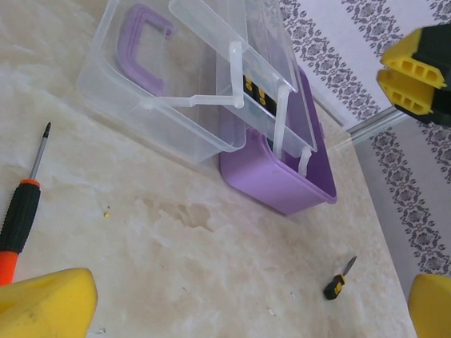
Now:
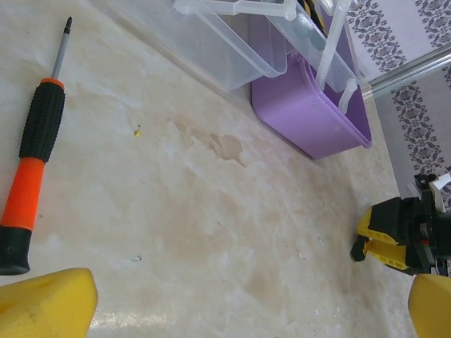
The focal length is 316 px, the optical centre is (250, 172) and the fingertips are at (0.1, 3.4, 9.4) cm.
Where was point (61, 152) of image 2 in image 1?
[35, 241]
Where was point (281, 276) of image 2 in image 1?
[250, 335]
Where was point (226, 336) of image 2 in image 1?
out of view
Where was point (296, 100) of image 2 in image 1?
[257, 168]
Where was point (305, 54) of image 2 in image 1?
[261, 129]
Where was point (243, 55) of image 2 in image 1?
[202, 136]
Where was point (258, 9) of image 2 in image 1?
[212, 101]
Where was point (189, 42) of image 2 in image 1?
[156, 128]
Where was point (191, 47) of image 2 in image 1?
[158, 131]
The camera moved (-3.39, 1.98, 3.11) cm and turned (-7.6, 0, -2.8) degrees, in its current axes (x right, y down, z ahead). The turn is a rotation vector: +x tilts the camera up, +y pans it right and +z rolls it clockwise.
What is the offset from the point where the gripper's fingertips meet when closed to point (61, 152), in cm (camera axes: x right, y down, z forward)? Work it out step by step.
In image 1: (35, 241)
Lens distortion: small
Without the rotation = (35, 241) rotated by (7.6, 0, 2.8) degrees = (37, 188)
Parallax in y = 188 - 152 = 36 px
Pixels from centre = 188 - 172 = 16 px
Depth = (focal length × move down - pixels from centre × move ahead) / parallax = (316 × 1.98 - 16 × 3.11) / 36 = (625.68 - 49.76) / 36 = 575.92 / 36 = 16.0 cm
Right of the camera = (x - centre x) × depth / focal length = (61 - 250) × 16.0 / 316 = -9.6 cm
Down from the camera = (y - centre y) × depth / focal length = (152 - 172) × 16.0 / 316 = -1.0 cm
Offset = (right, down, depth) - fingertips = (-9.6, -1.0, 16.0) - (0.1, 3.4, 9.4) = (-9.7, -4.4, 6.6) cm
Would closing now pinch that exact spot? no
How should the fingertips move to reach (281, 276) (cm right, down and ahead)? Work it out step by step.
In image 1: (250, 335)
Lens distortion: small
Without the rotation = (250, 335) rotated by (7.6, 0, 2.8) degrees = (243, 285)
Parallax in x = 243 - 281 = -38 px
Pixels from centre = 243 - 250 = -7 px
Depth = (focal length × move right - pixels from centre × move ahead) / parallax = (316 × (-3.39) - (-7) × 3.11) / (-38) = (-1071.24 - (-21.77)) / (-38) = -1049.47 / (-38) = 27.6 cm
Right of the camera = (x - centre x) × depth / focal length = (281 - 250) × 27.6 / 316 = 2.7 cm
Down from the camera = (y - centre y) × depth / focal length = (276 - 172) × 27.6 / 316 = 9.1 cm
Offset = (right, down, depth) - fingertips = (2.7, 9.1, 27.6) - (0.1, 3.4, 9.4) = (2.6, 5.7, 18.2) cm
Would closing now pinch that exact spot? no
